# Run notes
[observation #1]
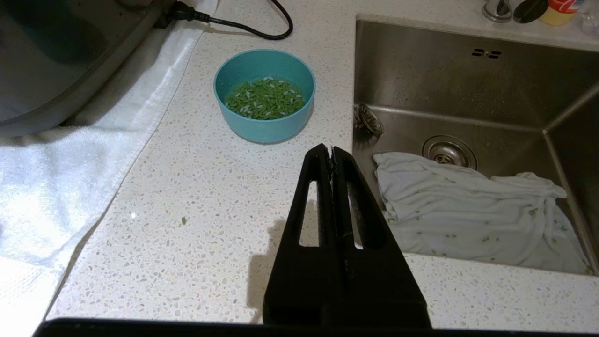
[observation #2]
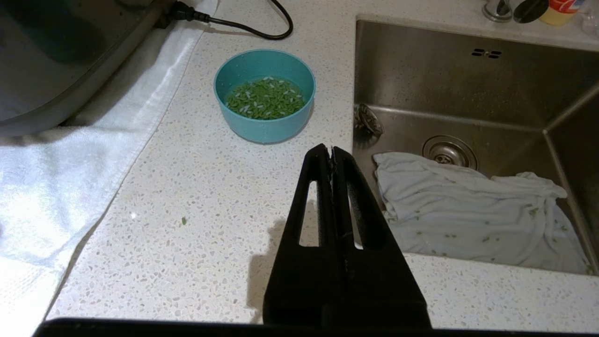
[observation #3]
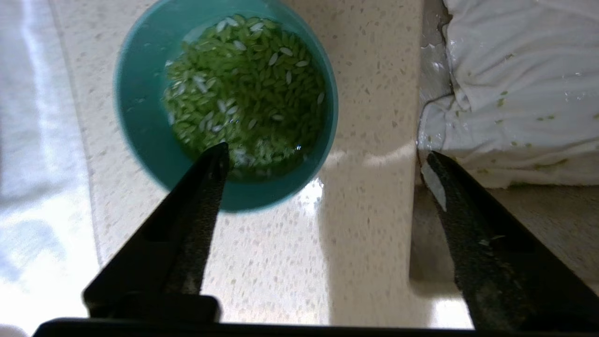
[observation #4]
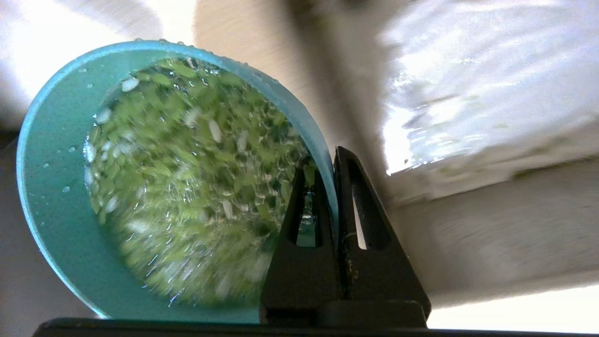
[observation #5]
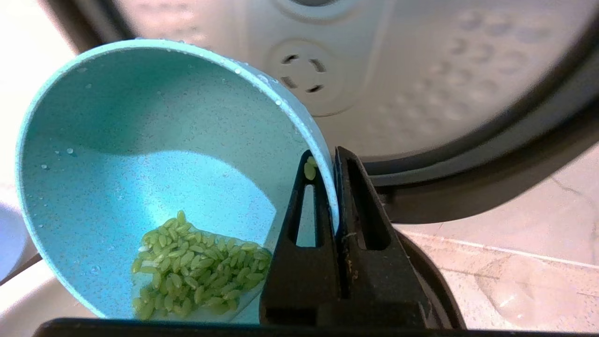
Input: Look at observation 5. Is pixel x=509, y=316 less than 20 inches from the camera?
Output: Yes.
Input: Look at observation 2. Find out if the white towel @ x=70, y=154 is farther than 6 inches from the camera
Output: Yes.
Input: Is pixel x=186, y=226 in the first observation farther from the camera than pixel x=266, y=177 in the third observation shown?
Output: Yes.
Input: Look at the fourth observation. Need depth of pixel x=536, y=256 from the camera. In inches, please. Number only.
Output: 11.1
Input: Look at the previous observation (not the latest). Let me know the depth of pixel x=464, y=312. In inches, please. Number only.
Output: 10.9
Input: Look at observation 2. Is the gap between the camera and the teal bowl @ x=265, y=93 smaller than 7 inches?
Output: No.
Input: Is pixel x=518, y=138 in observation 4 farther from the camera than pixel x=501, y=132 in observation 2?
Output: No.
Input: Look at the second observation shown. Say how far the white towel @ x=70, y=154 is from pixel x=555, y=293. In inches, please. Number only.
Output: 19.4
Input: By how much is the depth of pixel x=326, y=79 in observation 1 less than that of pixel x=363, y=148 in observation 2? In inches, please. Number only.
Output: 6.7
